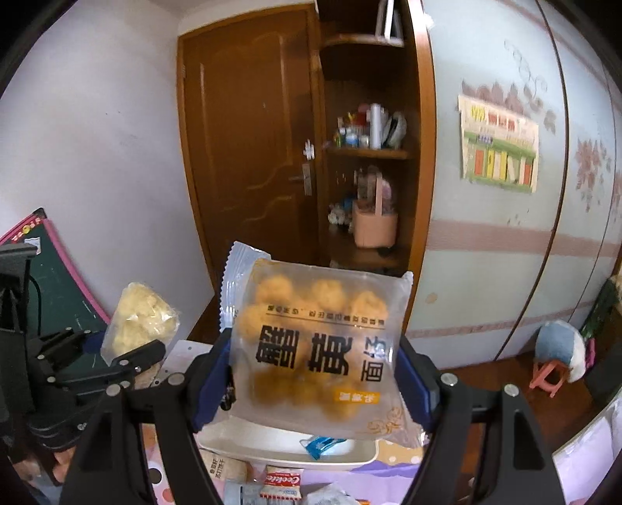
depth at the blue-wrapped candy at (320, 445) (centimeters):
35.3
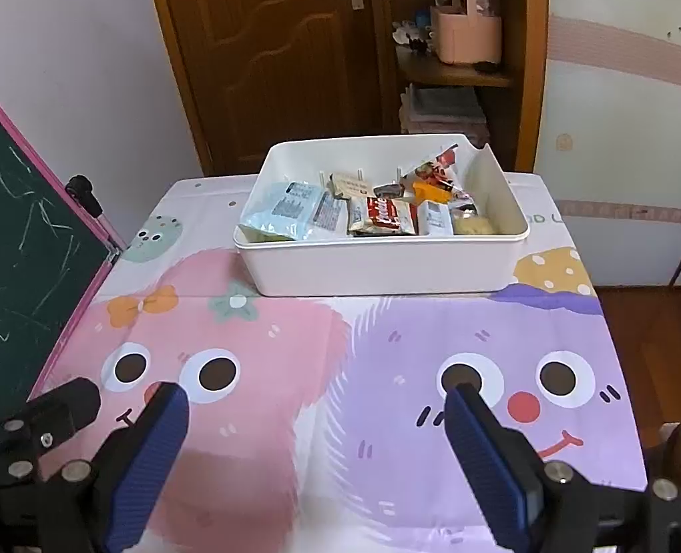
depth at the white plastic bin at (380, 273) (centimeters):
42.8
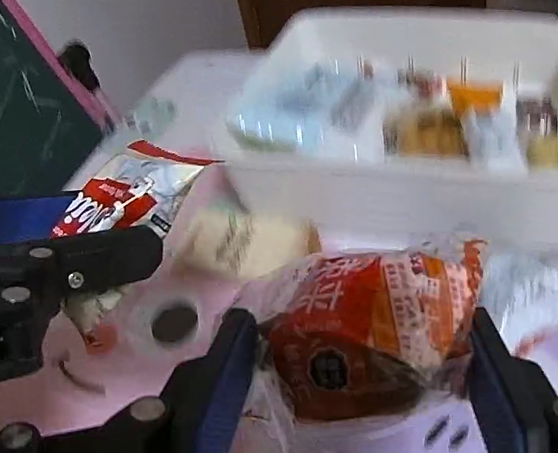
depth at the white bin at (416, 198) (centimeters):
31.3
